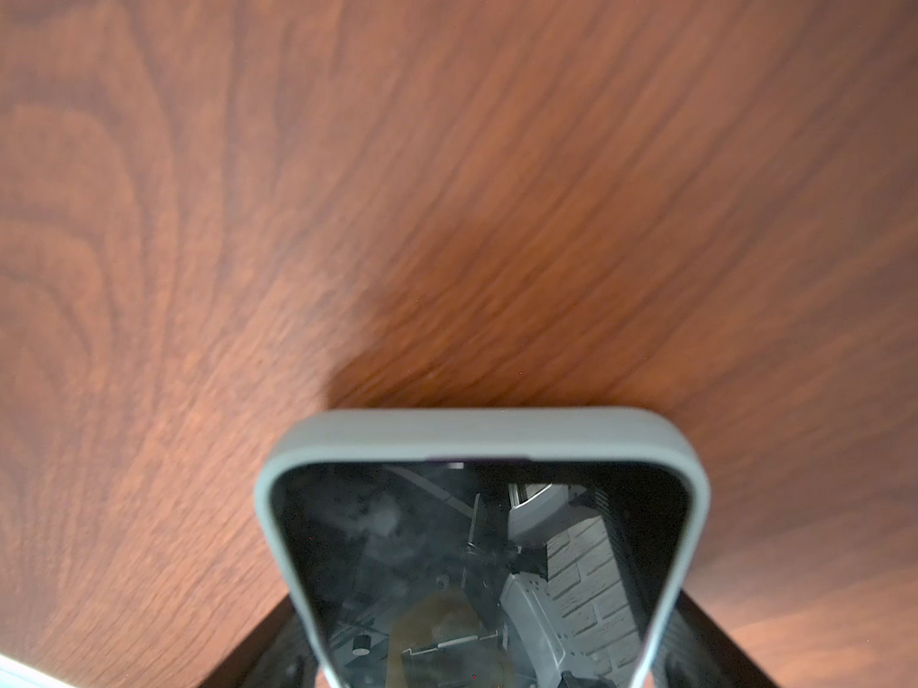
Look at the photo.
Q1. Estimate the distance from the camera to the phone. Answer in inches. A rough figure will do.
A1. 3 inches.

